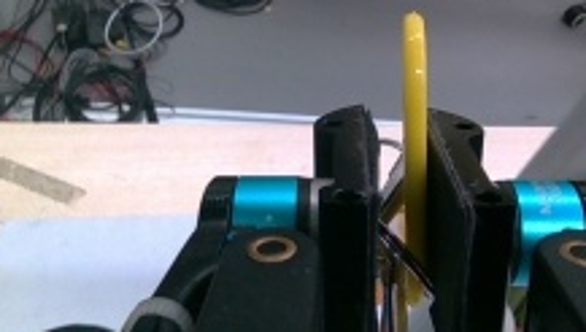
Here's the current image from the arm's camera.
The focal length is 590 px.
Q: What's the as-the-crow-flies distance from pixel 484,60 to pixel 6,136, in feet?
A: Approx. 4.4 ft
Q: What's the as-the-crow-flies distance from pixel 166,25 to pixel 233,192, in feet?
A: Approx. 4.4 ft
Q: What's the as-the-crow-flies distance from pixel 220,63 to pixel 193,41, in feet?
A: Approx. 0.3 ft
